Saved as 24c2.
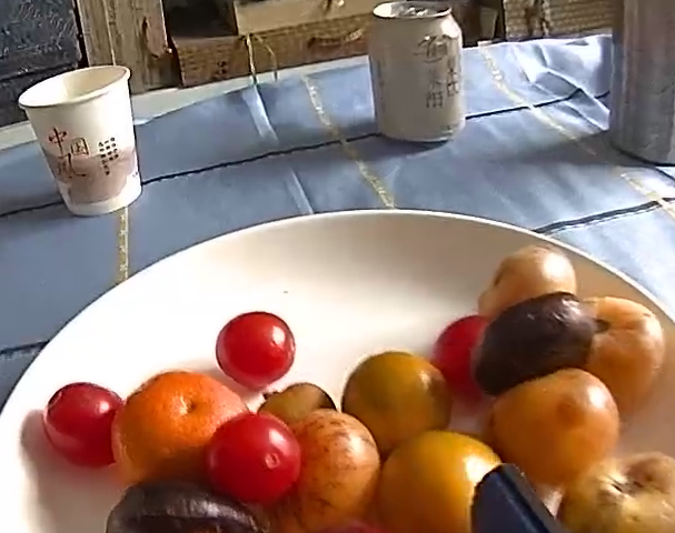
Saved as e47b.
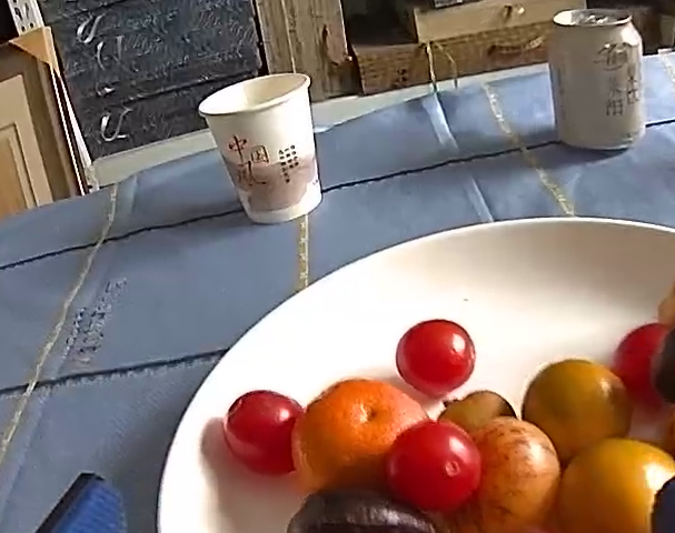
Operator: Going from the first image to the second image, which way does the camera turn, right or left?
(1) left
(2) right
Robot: (1)
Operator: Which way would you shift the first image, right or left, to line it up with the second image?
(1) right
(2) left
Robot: (1)
